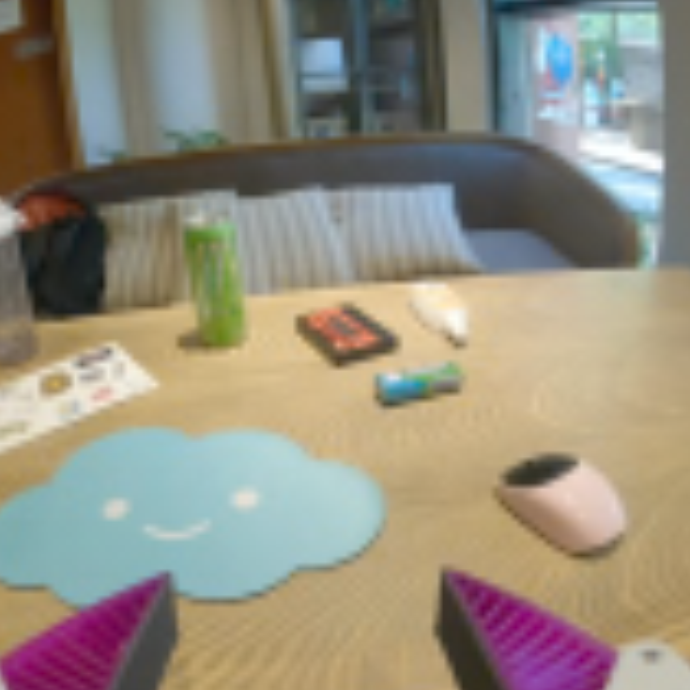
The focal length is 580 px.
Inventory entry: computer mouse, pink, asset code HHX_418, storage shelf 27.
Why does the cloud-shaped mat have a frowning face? The face on the cloud-shaped mat is actually smiling, not frowning.
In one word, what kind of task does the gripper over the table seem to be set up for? Grasping
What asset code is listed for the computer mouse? HHX_418
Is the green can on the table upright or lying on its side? The green can is standing upright.
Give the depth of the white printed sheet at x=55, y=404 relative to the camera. 56.7 cm
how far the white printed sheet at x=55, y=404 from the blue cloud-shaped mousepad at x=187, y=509 25.2 cm
